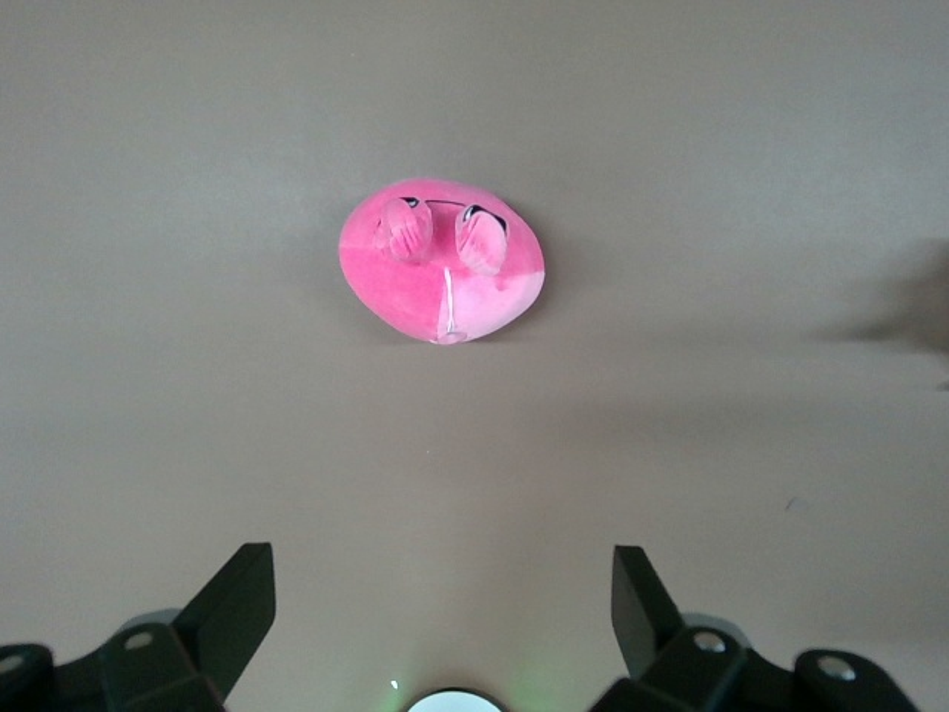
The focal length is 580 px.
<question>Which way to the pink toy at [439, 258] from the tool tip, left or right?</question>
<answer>Left</answer>
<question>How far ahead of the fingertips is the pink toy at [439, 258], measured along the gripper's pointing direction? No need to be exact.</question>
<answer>311 millimetres</answer>
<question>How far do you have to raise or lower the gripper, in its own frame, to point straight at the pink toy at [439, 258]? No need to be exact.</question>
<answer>Up by 119 millimetres</answer>
